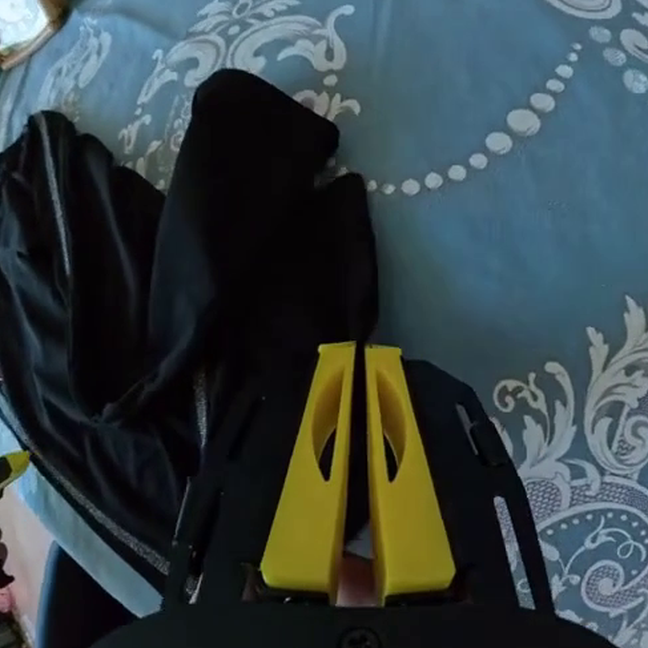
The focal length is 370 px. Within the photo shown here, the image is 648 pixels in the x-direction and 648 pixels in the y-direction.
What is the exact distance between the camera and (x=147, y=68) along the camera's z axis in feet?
1.056

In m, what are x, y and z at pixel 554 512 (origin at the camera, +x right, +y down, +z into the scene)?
(0.117, 0.095, 0.151)

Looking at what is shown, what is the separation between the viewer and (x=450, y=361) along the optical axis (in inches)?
7.20

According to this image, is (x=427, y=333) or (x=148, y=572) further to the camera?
(x=148, y=572)

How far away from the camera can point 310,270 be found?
210mm

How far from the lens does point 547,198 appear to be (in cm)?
16.6

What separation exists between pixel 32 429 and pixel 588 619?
0.511 metres

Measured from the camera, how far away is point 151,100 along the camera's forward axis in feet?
1.021

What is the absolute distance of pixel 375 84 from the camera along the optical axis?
214 mm

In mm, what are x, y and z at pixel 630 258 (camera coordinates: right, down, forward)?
(150, -37, 146)

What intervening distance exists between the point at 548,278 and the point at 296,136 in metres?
0.166

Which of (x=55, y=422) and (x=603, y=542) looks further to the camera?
(x=55, y=422)

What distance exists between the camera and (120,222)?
10.85 inches

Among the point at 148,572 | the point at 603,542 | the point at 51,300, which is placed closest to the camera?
the point at 603,542

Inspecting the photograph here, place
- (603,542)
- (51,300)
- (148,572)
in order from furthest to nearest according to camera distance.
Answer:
(51,300) → (148,572) → (603,542)

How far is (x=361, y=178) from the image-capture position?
0.212 metres

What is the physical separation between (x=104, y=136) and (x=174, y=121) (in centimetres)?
12.0

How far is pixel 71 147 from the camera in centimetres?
33.3

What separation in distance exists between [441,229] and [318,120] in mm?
106

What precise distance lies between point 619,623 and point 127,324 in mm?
382

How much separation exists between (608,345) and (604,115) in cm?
12.9

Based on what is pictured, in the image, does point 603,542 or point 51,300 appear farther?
point 51,300

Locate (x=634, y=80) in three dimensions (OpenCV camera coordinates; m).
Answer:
(0.173, -0.150, 0.144)
